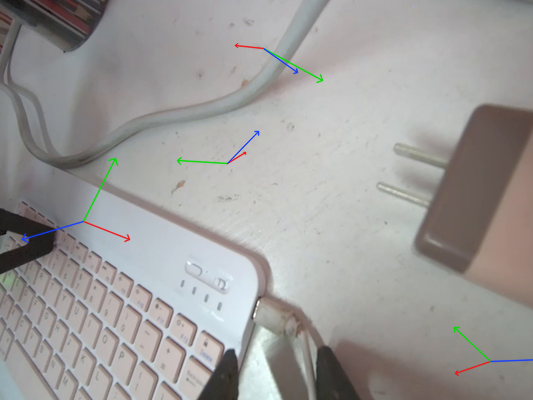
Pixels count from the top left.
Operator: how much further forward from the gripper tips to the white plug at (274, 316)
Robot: 0.012 m
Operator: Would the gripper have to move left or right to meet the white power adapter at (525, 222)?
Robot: Right
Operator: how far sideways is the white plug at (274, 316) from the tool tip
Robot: Left: 0.003 m
